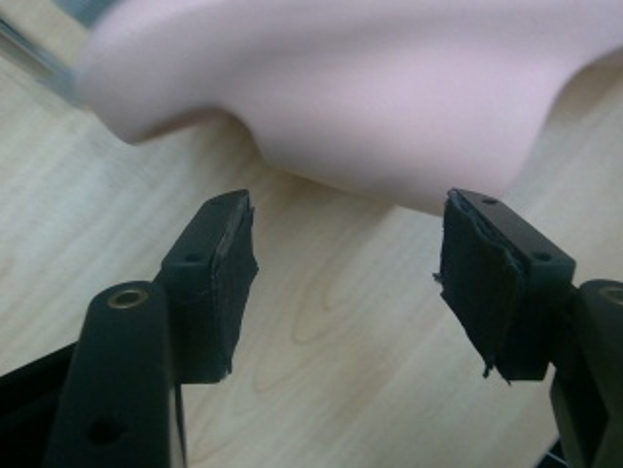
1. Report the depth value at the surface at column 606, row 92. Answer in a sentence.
The depth of the surface at column 606, row 92 is 8.2 in.
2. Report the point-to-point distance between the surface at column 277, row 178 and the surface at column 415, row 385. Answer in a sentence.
Taking depth into account, the surface at column 277, row 178 and the surface at column 415, row 385 are 4.8 in apart.
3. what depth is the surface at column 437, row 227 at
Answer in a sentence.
The photo places the surface at column 437, row 227 at a depth of 8.1 in.
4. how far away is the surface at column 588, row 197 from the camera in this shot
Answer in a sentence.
Measured from the camera, the surface at column 588, row 197 is 8.2 in away.
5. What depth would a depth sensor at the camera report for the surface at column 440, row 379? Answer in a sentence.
Seen from the camera, the surface at column 440, row 379 lies at a depth of 8.1 in.
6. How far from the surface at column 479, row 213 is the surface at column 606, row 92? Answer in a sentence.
The surface at column 479, row 213 lies at a distance from the surface at column 606, row 92 of about 6.7 in.
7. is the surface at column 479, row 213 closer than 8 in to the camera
Yes
